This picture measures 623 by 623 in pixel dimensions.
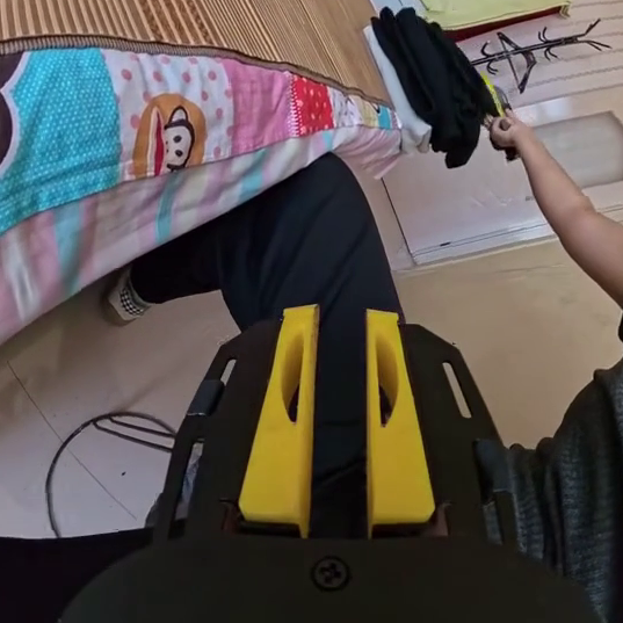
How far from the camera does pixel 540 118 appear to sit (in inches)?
73.28

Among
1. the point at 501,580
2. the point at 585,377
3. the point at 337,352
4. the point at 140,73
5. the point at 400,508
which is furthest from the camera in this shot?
the point at 585,377

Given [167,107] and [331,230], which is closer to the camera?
[167,107]

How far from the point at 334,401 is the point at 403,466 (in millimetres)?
355

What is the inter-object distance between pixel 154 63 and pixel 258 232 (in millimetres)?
283

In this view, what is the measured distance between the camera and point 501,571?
4.0 cm

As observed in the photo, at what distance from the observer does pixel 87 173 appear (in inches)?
8.16

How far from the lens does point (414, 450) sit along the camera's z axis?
0.071 m

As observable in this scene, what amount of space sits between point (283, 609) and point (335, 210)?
499 millimetres

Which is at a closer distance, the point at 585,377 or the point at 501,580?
the point at 501,580

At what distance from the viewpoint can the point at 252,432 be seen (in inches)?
3.08

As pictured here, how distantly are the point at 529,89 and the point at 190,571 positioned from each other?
2.946 metres

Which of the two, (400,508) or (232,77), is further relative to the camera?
(232,77)

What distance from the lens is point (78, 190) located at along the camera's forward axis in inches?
8.14

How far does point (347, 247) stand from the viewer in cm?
48.2

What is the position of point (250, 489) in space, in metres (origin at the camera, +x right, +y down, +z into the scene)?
(-0.014, 0.039, 0.066)

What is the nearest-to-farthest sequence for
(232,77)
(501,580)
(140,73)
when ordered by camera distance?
(501,580) < (140,73) < (232,77)

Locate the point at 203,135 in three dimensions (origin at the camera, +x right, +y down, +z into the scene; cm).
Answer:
(-11.4, -17.9, 30.3)

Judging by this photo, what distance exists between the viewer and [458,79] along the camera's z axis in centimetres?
77.7

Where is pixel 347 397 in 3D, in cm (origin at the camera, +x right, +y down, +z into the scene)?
(4.5, 11.1, 41.4)

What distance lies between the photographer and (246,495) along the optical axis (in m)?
0.064

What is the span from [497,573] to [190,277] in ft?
2.078

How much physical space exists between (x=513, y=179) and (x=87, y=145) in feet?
9.176
